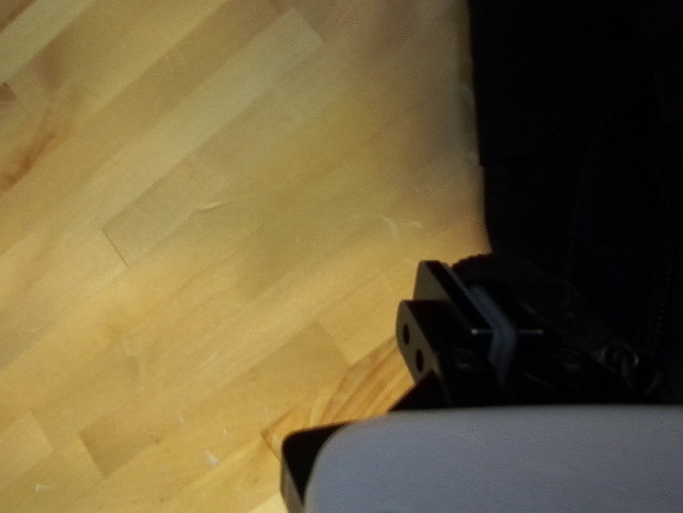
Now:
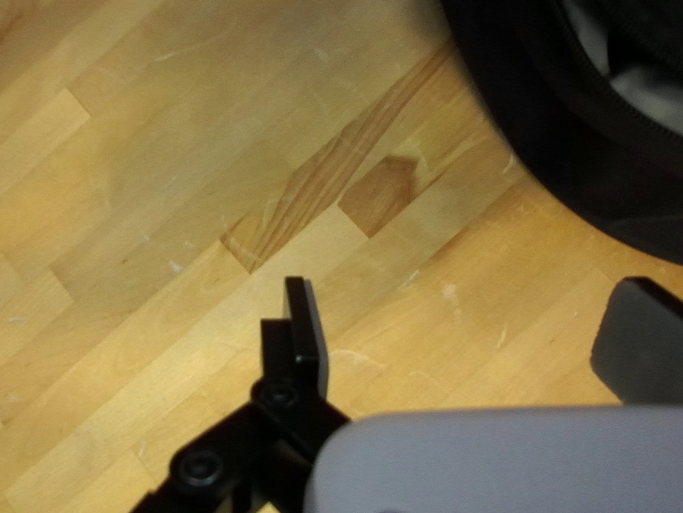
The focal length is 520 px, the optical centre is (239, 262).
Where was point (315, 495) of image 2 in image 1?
on the gripper
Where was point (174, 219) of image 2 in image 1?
[213, 402]
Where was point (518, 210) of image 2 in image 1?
hidden
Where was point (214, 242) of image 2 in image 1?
[255, 437]
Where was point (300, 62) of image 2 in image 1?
[367, 233]
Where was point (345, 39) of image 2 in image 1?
[424, 210]
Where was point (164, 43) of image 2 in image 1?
[211, 189]
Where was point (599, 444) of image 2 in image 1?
on the gripper
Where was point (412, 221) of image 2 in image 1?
hidden
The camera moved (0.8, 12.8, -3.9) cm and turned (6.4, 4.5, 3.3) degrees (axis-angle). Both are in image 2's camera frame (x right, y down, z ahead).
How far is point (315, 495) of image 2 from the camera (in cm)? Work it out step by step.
Same point in image 1: it moves with the camera, so can't triangulate
Depth ≈ 7.3 cm
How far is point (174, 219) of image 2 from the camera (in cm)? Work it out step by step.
Same point in image 1: (213, 402)
Lens distortion: small
Without the rotation = (213, 402) rotated by (-6.4, -4.5, -3.3) degrees = (180, 470)
Shift in y = 470 − 219 = 251 px
Pixels from centre = 470 − 262 = 208 px
Depth = (focal length × move down − pixels from centre × move ahead) / shift = (520 × 12.8 − 208 × (-3.9)) / 251 = (6656 − (-811.2)) / 251 = 7467.2 / 251 = 29.7 cm
